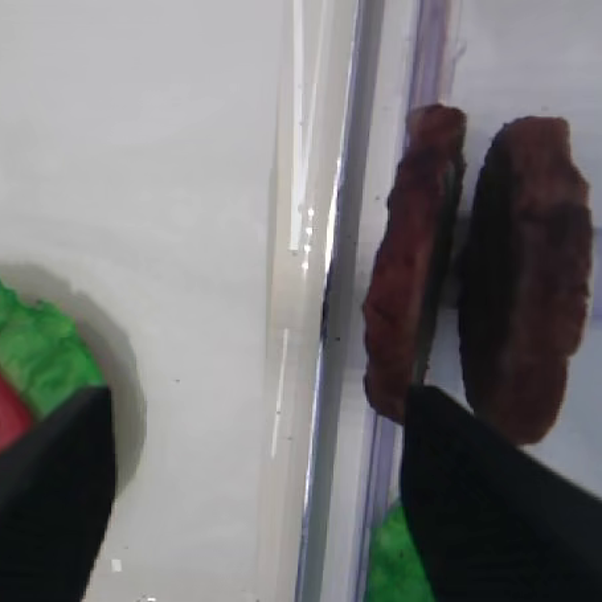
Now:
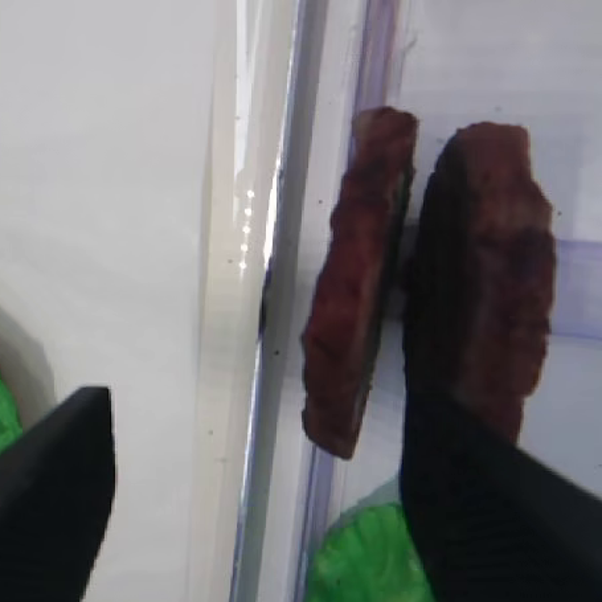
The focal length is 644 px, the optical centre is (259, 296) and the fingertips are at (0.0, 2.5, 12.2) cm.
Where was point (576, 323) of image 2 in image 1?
out of view
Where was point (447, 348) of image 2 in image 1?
[496, 316]
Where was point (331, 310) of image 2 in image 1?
[388, 279]
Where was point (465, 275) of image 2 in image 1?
[510, 249]
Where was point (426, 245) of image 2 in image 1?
[477, 232]
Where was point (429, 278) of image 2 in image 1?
[480, 262]
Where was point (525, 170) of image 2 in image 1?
[565, 154]
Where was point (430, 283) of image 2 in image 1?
[481, 266]
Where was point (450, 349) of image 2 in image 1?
[499, 317]
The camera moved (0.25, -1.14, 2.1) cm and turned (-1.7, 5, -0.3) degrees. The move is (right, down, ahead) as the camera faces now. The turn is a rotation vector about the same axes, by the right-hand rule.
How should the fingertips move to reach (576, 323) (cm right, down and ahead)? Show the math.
In image 1: out of view, so can't triangulate
Depth ≈ 22.3 cm
Right of the camera = (x - centre x) · depth / focal length = (576 - 259) · 22.3 / 644 = 11.0 cm
Down from the camera = (y - centre y) · depth / focal length = (323 - 296) · 22.3 / 644 = 0.9 cm
From the fingertips = (right, down, depth) - fingertips = (11.0, 0.9, 22.3) - (0.0, 2.5, 12.2) = (11.0, -1.6, 10.1) cm
Between the fingers? no
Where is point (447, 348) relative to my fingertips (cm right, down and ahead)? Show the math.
In image 1: (496, 316)
Lens distortion: small
Corrected for the turn = (496, 316) rotated by (1.7, -5, 0.3) degrees = (434, 298)
Parallax in y = 298 - 348 = -50 px
Pixels from centre = 298 - 296 = 2 px
Depth = (focal length · move down - pixels from centre · move ahead) / parallax = (644 · (-1.14) - 2 · 2.1) / (-50) = (-734.16 - 4.2) / (-50) = -738.36 / (-50) = 14.8 cm
Right of the camera = (x - centre x) · depth / focal length = (447 - 259) · 14.8 / 644 = 4.3 cm
Down from the camera = (y - centre y) · depth / focal length = (348 - 296) · 14.8 / 644 = 1.2 cm
From the fingertips = (right, down, depth) - fingertips = (4.3, 1.2, 14.8) - (0.0, 2.5, 12.2) = (4.3, -1.3, 2.6) cm
Between the fingers? no
